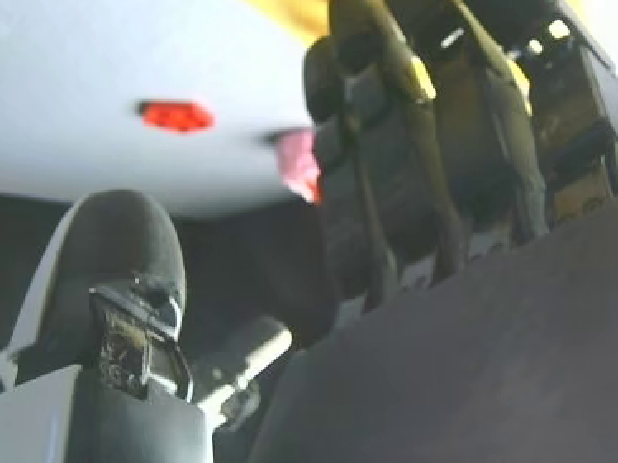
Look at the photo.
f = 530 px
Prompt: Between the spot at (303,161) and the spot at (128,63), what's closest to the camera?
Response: the spot at (128,63)

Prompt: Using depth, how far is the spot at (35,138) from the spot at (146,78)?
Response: roughly 16.2 cm

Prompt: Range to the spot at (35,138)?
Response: roughly 46.8 cm

